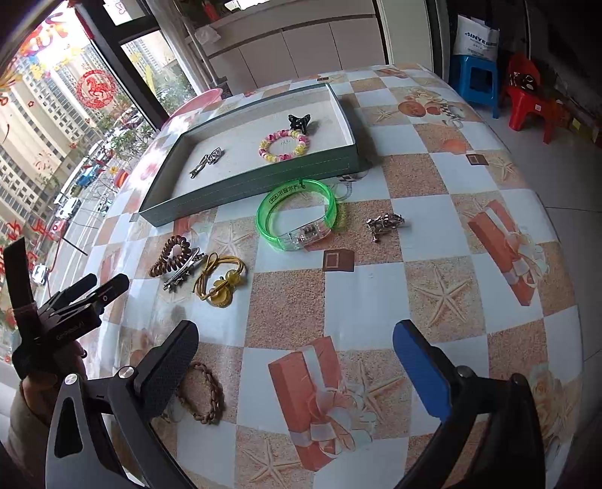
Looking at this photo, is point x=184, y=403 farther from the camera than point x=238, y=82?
No.
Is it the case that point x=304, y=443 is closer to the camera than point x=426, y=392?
No.
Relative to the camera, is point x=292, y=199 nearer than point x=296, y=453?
No.
